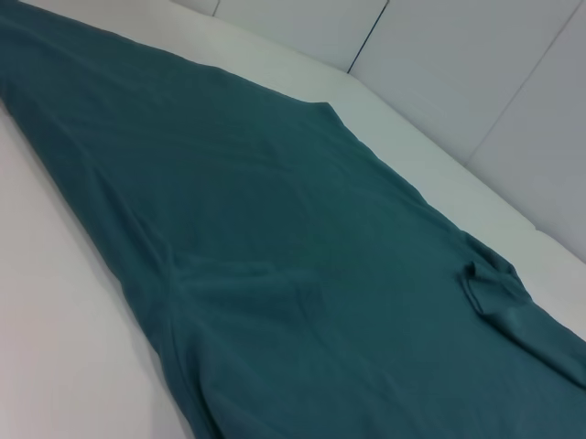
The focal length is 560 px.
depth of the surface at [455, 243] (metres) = 0.646
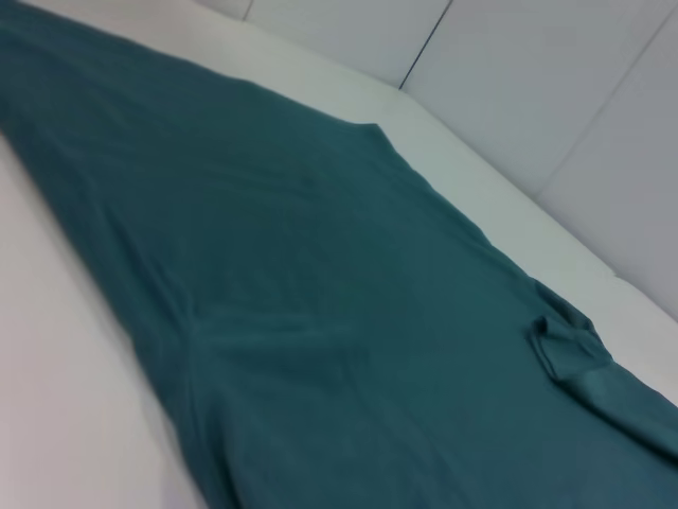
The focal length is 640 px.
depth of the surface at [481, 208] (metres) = 0.864
